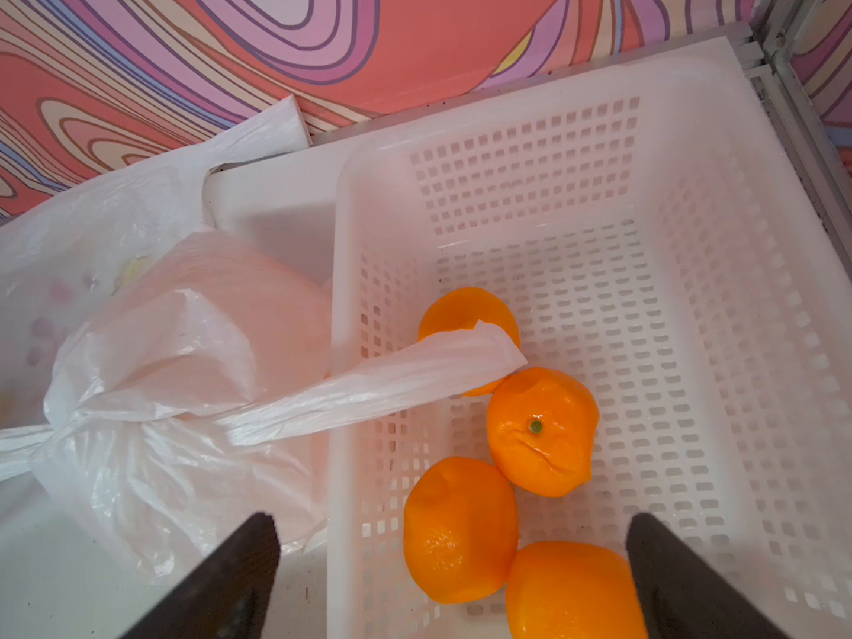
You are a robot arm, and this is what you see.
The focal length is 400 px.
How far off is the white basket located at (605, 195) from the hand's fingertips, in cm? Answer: 30.5 cm
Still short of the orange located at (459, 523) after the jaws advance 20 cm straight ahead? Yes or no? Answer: no
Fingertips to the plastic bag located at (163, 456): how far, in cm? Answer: 16.4 cm
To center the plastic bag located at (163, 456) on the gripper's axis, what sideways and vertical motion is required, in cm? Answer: 13.6 cm left; 5.4 cm down
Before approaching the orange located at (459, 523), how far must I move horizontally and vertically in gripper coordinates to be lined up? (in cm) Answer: 0.4 cm right; 11.2 cm down
